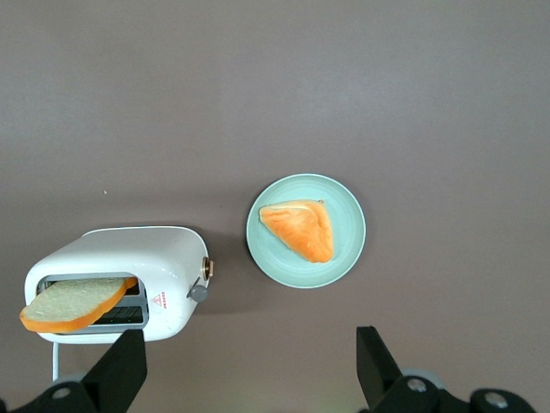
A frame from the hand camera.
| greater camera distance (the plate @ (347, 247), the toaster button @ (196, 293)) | plate |
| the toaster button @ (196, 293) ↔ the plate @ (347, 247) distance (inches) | 10.5 |
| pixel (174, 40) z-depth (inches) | 22.7 |
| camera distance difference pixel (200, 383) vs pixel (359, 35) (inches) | 4.7 |
